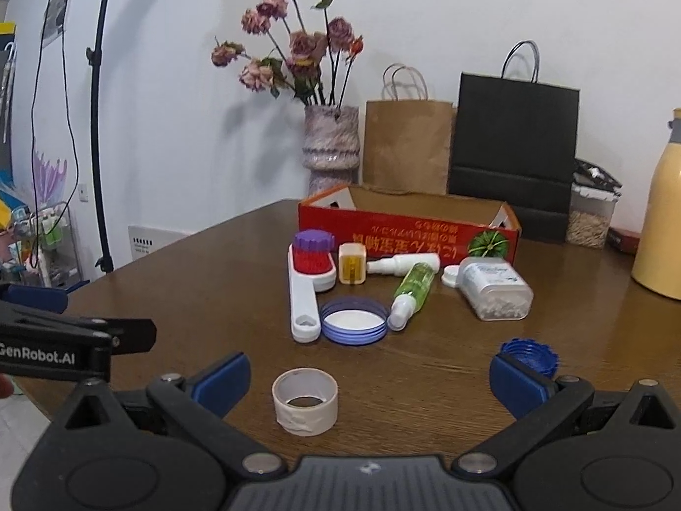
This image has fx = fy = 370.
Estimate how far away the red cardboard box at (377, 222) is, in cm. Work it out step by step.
Actual span ≈ 32.2 cm
Opposite edges: (298, 214), (519, 237)
Span in the image = √((519 − 298)² + (237 − 214)²) = 222 px
Depth = focal length × actual span / span in the image = 370 × 32.2 / 222 = 53.7 cm
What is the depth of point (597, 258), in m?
0.614
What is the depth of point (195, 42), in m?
0.877
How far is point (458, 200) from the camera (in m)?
0.692
